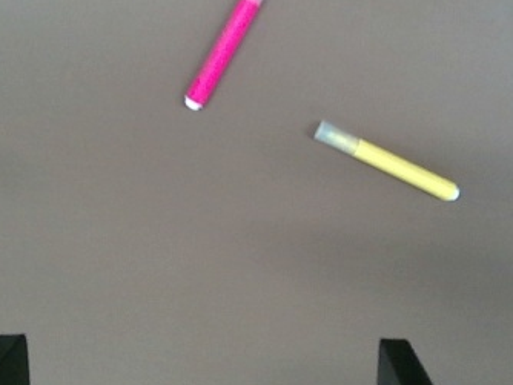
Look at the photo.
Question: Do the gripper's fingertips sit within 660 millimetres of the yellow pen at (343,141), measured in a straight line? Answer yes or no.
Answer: yes

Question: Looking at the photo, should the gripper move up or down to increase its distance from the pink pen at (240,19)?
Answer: down

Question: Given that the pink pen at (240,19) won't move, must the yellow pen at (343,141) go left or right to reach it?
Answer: left

